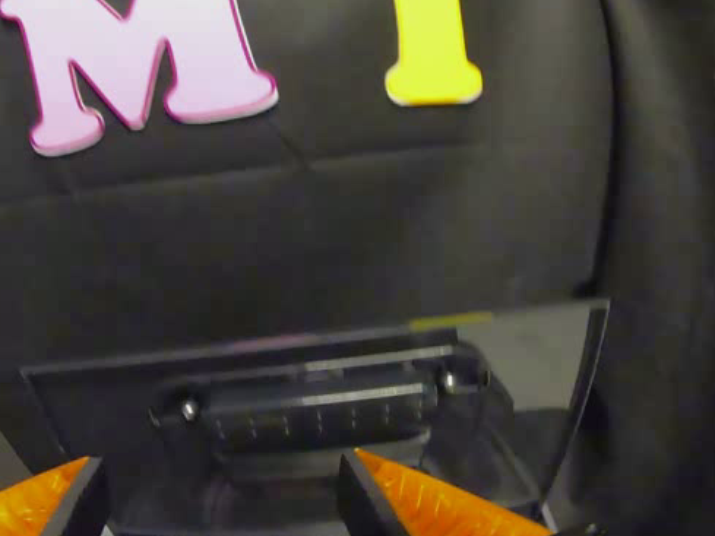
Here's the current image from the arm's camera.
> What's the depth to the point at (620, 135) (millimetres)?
789 millimetres
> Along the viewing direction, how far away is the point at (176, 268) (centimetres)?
71.2 centimetres
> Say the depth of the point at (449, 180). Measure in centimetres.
77.1 centimetres
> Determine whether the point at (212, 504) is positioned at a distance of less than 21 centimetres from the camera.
No
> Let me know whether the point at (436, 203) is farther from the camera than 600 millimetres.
Yes
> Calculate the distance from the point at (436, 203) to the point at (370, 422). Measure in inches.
22.8 inches
